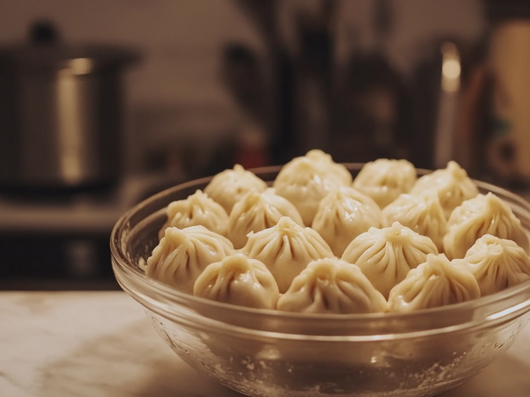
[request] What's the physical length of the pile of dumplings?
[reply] Approximately 207 mm.
